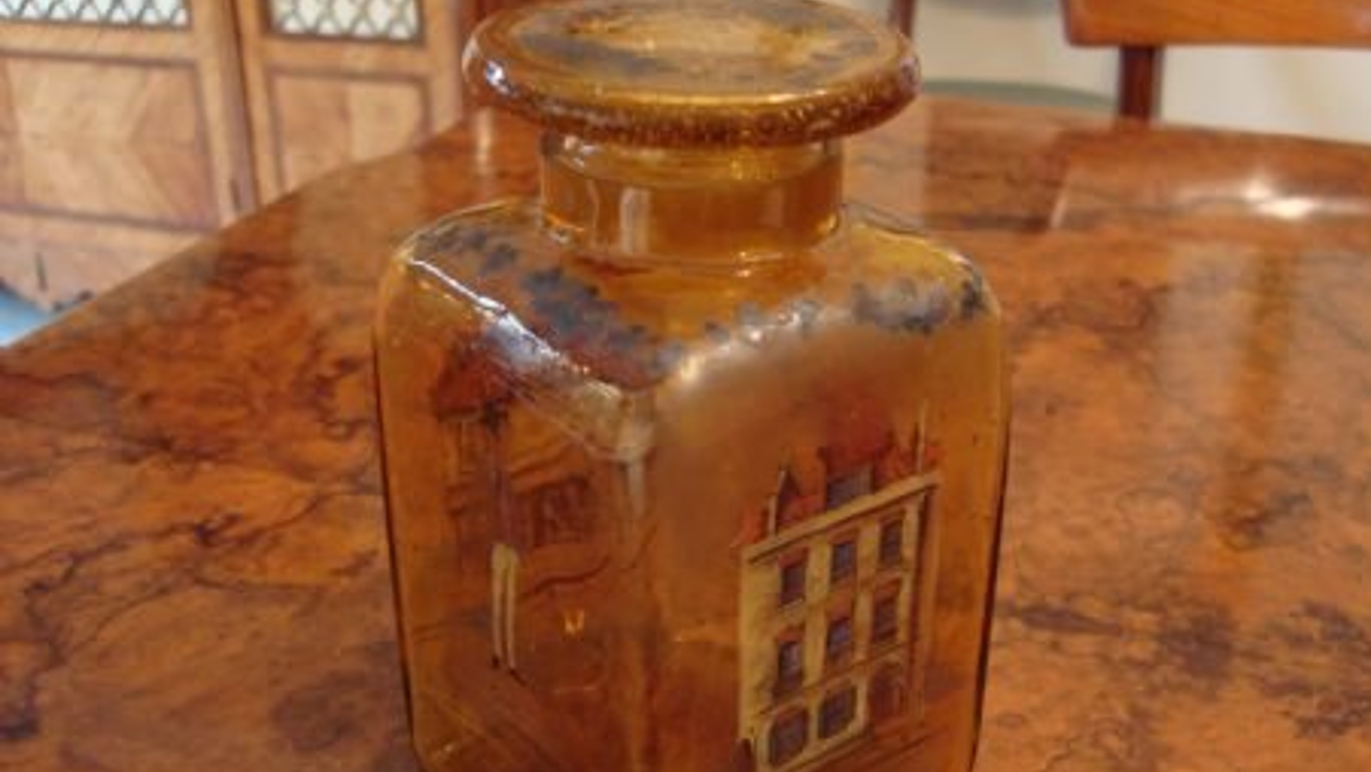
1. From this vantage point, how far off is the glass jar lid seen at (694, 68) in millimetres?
422 mm
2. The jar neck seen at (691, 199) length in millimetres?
48 mm
